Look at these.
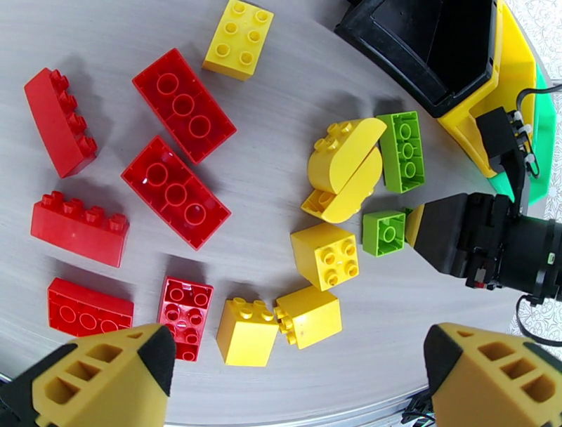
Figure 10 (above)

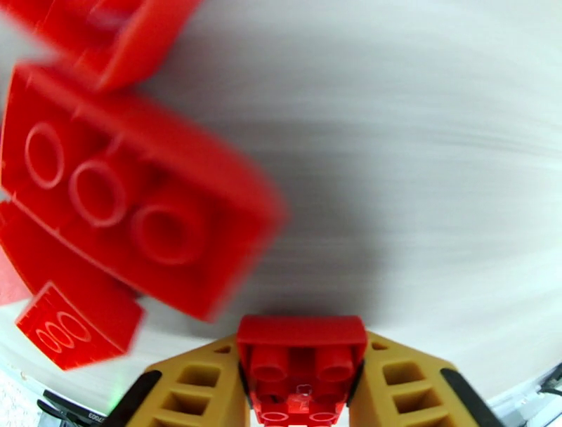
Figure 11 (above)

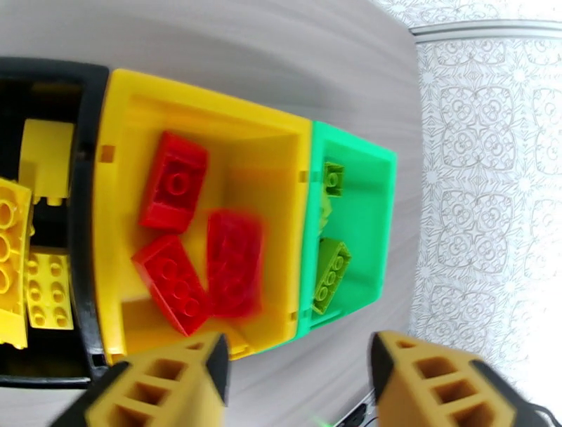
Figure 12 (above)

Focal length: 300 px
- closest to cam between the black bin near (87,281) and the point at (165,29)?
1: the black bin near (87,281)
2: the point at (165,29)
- 1
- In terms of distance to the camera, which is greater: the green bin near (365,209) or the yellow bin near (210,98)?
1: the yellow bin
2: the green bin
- 2
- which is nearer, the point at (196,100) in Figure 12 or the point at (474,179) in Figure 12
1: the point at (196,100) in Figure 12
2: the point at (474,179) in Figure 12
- 1
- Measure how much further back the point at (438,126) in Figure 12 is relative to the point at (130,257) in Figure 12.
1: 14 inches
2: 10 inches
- 1
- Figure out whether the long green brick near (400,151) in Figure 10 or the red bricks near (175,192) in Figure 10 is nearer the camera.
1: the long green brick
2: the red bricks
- 2
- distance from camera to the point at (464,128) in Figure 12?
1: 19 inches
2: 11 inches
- 1
